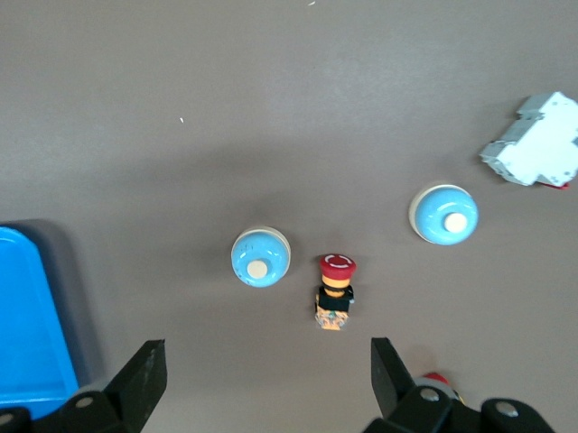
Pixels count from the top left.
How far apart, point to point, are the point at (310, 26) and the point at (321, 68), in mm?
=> Roughly 39 mm in a straight line.
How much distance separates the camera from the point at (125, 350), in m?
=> 0.427 m from the camera.
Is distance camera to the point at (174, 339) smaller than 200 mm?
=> Nope
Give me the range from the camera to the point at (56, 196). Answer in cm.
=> Looks like 38.0 cm.
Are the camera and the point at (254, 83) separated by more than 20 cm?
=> Yep
